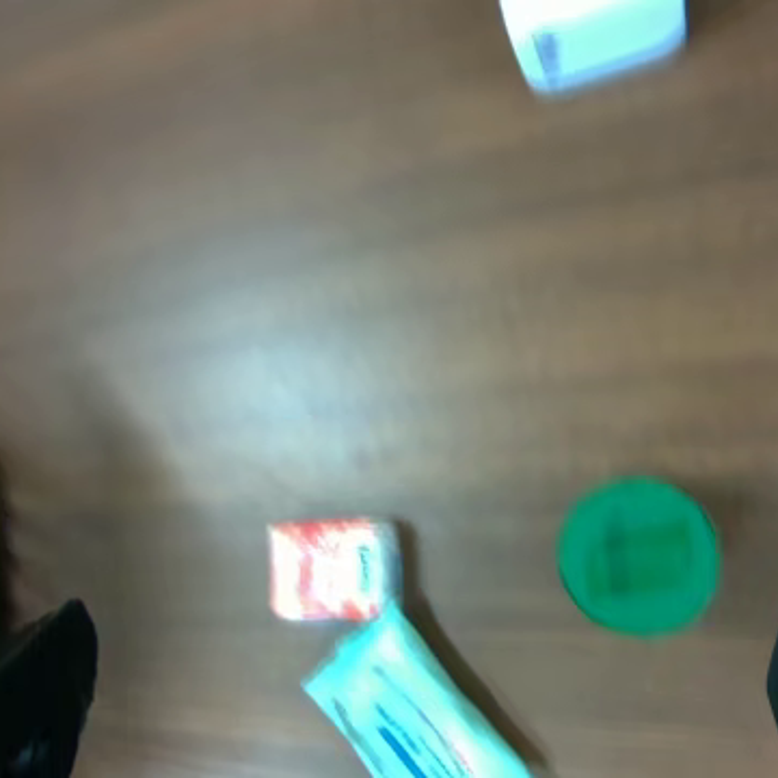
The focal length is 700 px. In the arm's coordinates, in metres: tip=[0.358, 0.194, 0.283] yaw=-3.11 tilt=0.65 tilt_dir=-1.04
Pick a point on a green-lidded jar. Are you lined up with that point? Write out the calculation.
Green-lidded jar: pixel (638, 541)
Spot straight below the gripper: (607, 533)
Error right in the image ≈ 0.012 m
Error up in the image ≈ -0.002 m
Image right, in the arm's axes = (cos(yaw), sin(yaw)) = (cos(-3.11), sin(-3.11)) = (-1.000, -0.032)
Image up, in the arm's axes = (-sin(yaw), cos(yaw)) = (0.032, -1.000)
Move = error right * image right + error up * image up = 0.012 * (-1.000, -0.032) + (-0.002) * (0.032, -1.000) = (-0.012, 0.002) m
Target = tip + move = (0.358, 0.194) + (-0.012, 0.002) = (0.346, 0.196) m
Length of the move = sqrt((-0.012)^2 + 0.002^2) = 0.012 m
Lined up (within 0.02 m)? 0.012 < 0.02, so yes
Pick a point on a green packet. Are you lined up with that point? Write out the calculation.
Green packet: pixel (383, 690)
Spot straight below the gripper: (607, 533)
Error right in the image ≈ -0.127 m
Error up in the image ≈ -0.092 m
Image right, in the arm's axes = (cos(yaw), sin(yaw)) = (cos(-3.11), sin(-3.11)) = (-1.000, -0.032)
Image up, in the arm's axes = (-sin(yaw), cos(yaw)) = (0.032, -1.000)
Move = error right * image right + error up * image up = -0.127 * (-1.000, -0.032) + (-0.092) * (0.032, -1.000) = (0.124, 0.096) m
Target = tip + move = (0.358, 0.194) + (0.124, 0.096) = (0.482, 0.290) m
Length of the move = sqrt(0.124^2 + 0.096^2) = 0.157 m
Lined up (within 0.02 m)? 0.157 >= 0.02, so no
